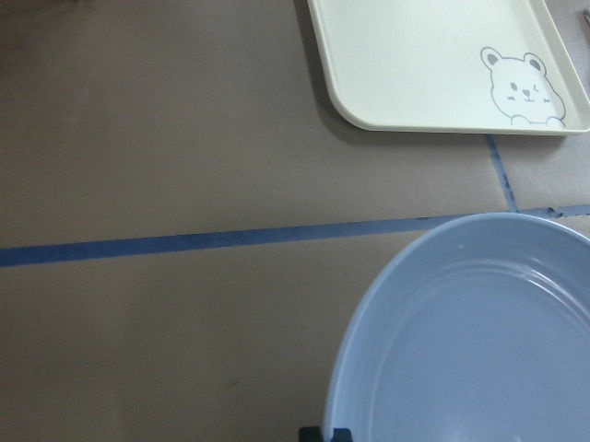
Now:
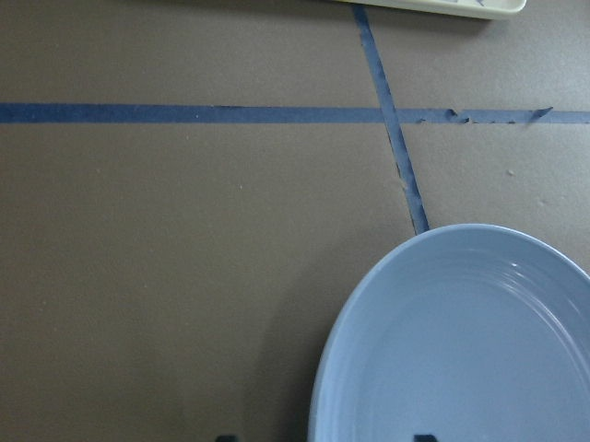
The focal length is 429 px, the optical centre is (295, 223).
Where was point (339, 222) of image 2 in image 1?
hidden
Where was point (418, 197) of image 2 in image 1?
hidden
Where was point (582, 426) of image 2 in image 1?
out of view
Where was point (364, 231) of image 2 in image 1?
hidden
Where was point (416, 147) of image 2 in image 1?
hidden
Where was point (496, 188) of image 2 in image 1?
hidden
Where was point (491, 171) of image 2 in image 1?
hidden
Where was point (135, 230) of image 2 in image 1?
[286, 300]
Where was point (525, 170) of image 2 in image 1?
out of view
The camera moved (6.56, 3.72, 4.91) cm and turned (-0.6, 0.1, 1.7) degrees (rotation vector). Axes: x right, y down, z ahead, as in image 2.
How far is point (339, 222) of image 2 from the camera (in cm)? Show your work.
In image 1: hidden, so can't triangulate
Depth by eye ≈ 22.3 cm
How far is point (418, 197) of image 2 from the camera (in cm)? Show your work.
In image 1: hidden, so can't triangulate
Depth by eye ≈ 24.6 cm
